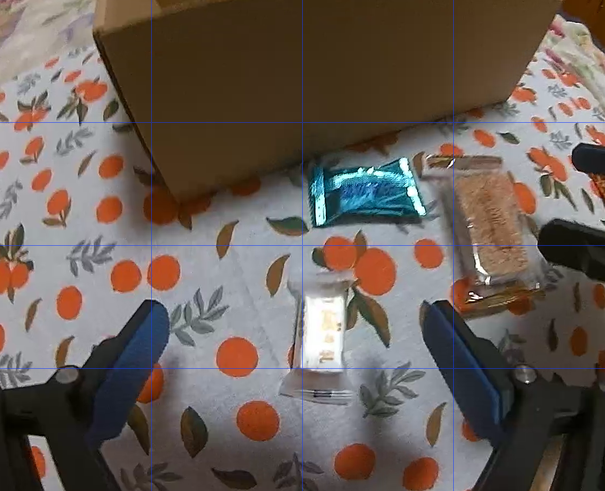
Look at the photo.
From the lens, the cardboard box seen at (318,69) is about 13.9 centimetres away.
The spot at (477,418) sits 7.4 centimetres from the camera.
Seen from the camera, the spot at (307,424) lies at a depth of 15.0 centimetres.
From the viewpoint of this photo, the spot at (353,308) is 17.7 centimetres away.
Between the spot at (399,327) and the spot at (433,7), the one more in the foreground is the spot at (433,7).
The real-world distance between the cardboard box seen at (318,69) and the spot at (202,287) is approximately 12.7 centimetres.
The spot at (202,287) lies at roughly 17.7 centimetres from the camera.
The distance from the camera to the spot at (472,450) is 14.3 centimetres.
